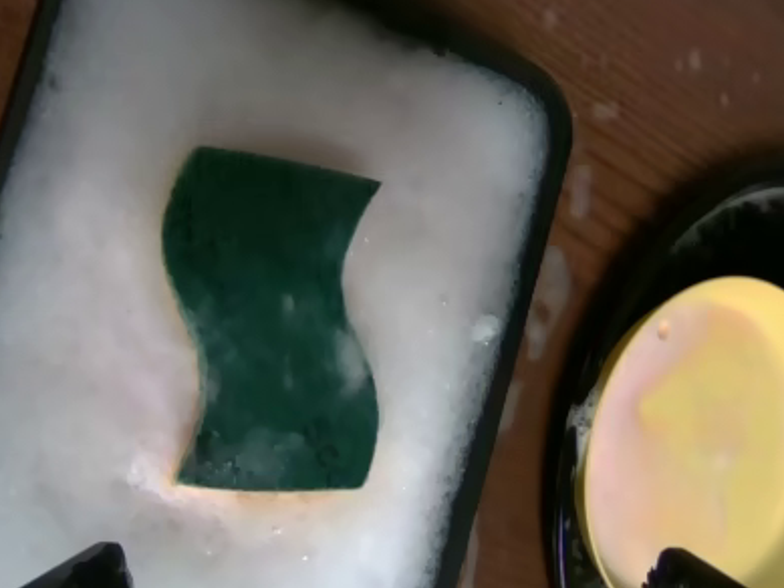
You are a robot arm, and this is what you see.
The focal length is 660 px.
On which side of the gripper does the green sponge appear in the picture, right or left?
Left.
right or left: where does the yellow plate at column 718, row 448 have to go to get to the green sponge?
Left.
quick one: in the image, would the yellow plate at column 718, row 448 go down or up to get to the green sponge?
Up.
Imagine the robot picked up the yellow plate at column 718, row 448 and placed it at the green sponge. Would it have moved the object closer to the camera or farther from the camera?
Closer.
